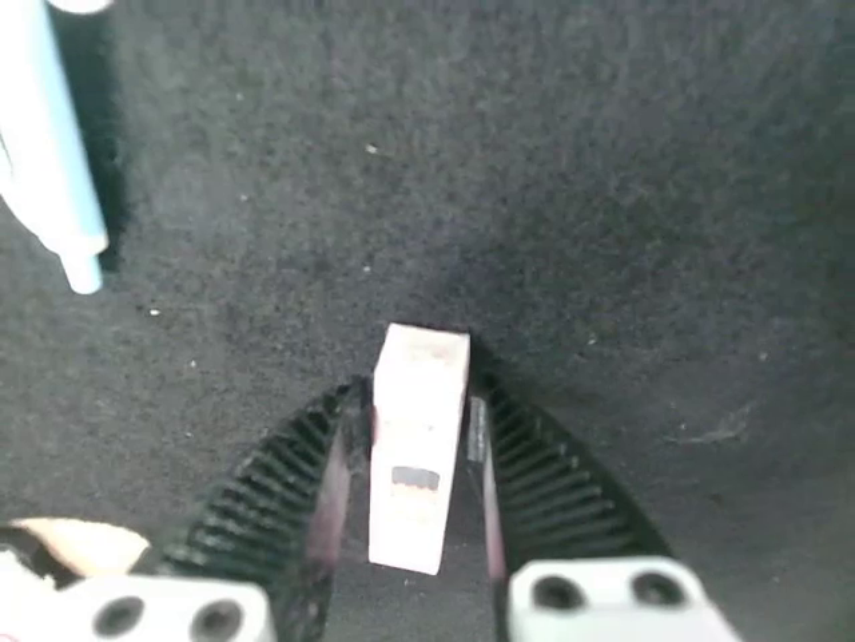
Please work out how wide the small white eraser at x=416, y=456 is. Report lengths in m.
0.017 m
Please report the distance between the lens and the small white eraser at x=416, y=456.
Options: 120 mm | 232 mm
120 mm
